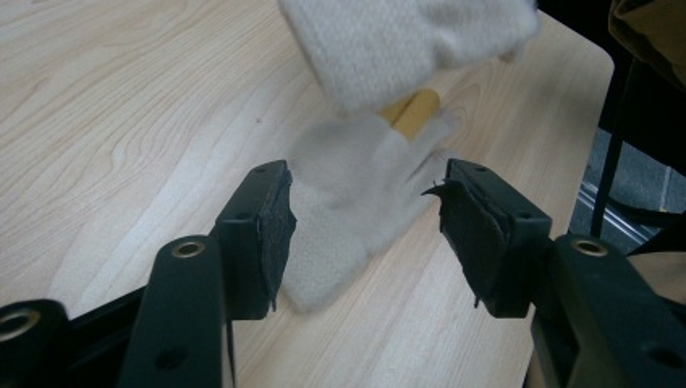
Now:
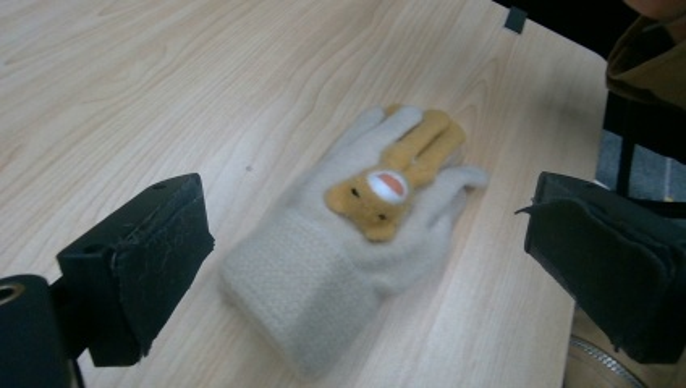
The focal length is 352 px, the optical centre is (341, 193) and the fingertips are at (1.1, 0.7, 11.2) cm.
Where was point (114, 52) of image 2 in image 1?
[136, 2]
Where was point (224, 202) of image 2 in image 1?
[233, 149]
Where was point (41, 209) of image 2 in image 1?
[62, 138]
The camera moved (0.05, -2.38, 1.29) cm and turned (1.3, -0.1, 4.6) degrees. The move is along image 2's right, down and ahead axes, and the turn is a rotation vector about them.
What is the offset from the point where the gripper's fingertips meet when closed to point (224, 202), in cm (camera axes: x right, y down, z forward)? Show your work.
Match in image 1: (233, 149)
Lens distortion: small
Without the rotation = (233, 149) rotated by (-1.3, 0.1, -4.6) degrees = (231, 166)
Disparity in y = 166 - 202 = -36 px
Pixels from centre = 166 - 193 = -27 px
Depth = (focal length * move down - pixels from centre * move ahead) / disparity = (352 * (-2.38) - (-27) * 1.29) / (-36) = (-837.76 - (-34.83)) / (-36) = -802.93 / (-36) = 22.3 cm
Right of the camera = (x - centre x) * depth / focal length = (224 - 341) * 22.3 / 352 = -7.4 cm
Down from the camera = (y - centre y) * depth / focal length = (202 - 193) * 22.3 / 352 = 0.6 cm
Offset = (right, down, depth) - fingertips = (-7.4, 0.6, 22.3) - (1.1, 0.7, 11.2) = (-8.5, -0.1, 11.1) cm
If I closed now, would that point be between the fingertips? no
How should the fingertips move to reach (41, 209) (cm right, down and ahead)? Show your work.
Match in image 1: (62, 138)
Lens distortion: small
Without the rotation = (62, 138) rotated by (-1.3, 0.1, -4.6) degrees = (61, 169)
Disparity in y = 169 - 209 = -40 px
Pixels from centre = 169 - 193 = -24 px
Depth = (focal length * move down - pixels from centre * move ahead) / disparity = (352 * (-2.38) - (-24) * 1.29) / (-40) = (-837.76 - (-30.96)) / (-40) = -806.8 / (-40) = 20.2 cm
Right of the camera ~ -17.5 cm
Down from the camera ~ 0.9 cm
Offset = (right, down, depth) - fingertips = (-17.5, 0.9, 20.2) - (1.1, 0.7, 11.2) = (-18.6, 0.2, 9.0) cm
If I closed now, would that point be between the fingertips? no
